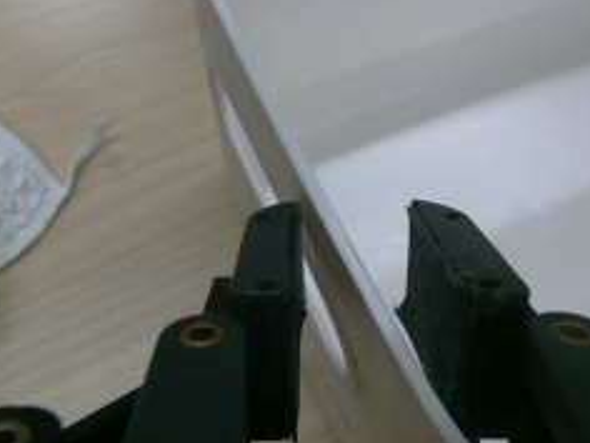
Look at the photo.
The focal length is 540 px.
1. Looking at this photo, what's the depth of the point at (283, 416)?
0.077 metres.
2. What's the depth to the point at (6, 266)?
0.232 metres.
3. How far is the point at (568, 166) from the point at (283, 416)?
0.224 metres.
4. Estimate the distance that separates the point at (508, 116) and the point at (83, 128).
0.206 metres.
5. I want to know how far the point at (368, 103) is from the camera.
0.242 metres.
